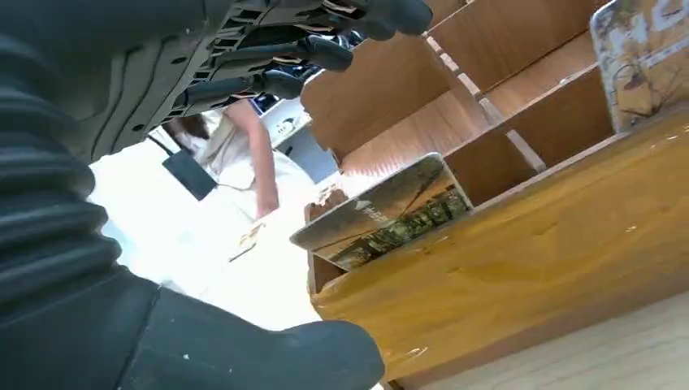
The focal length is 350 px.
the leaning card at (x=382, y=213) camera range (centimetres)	11.3
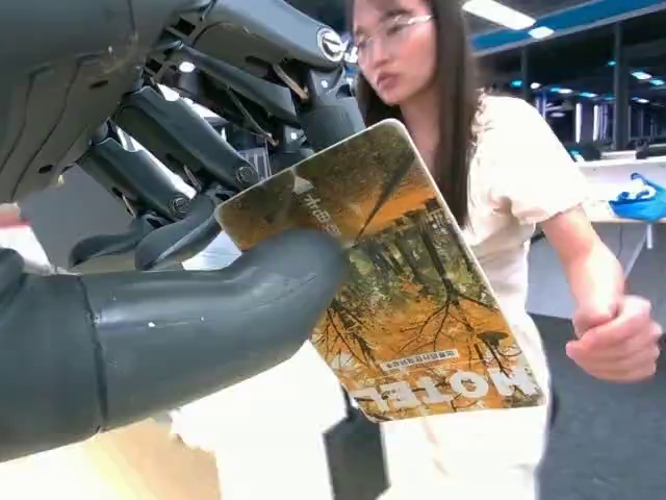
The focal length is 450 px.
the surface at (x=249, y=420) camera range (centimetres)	33.8
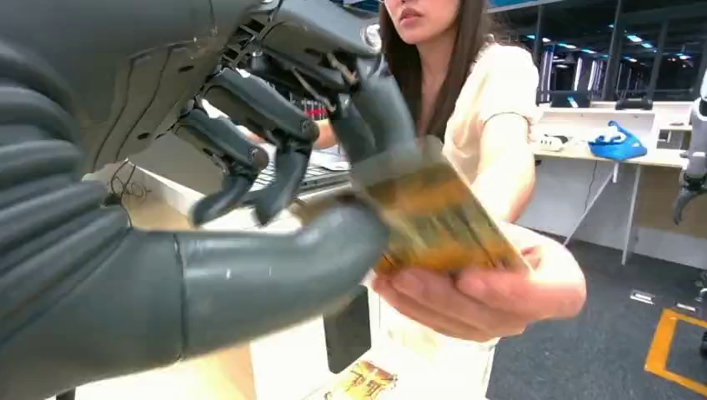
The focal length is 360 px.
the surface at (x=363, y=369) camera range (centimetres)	46.4
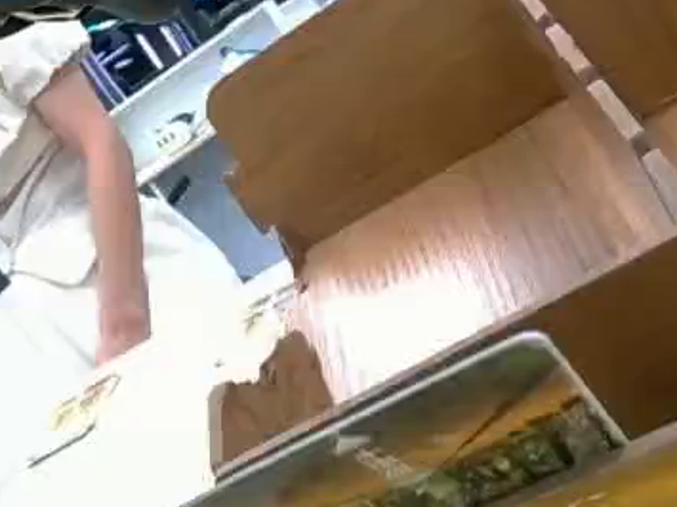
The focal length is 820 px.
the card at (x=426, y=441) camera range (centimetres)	10.4
